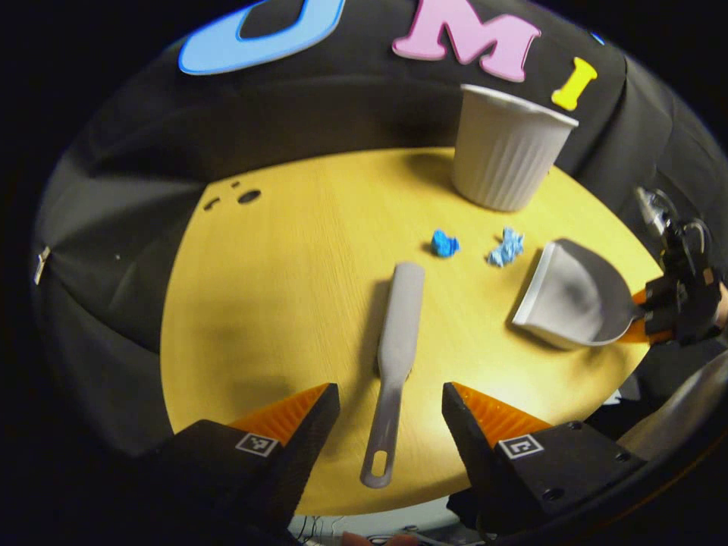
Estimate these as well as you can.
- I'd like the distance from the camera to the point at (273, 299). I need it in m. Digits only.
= 0.270
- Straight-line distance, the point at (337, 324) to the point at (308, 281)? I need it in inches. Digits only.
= 2.8
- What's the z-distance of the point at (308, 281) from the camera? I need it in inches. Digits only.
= 11.2
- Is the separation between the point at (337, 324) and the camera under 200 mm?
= no
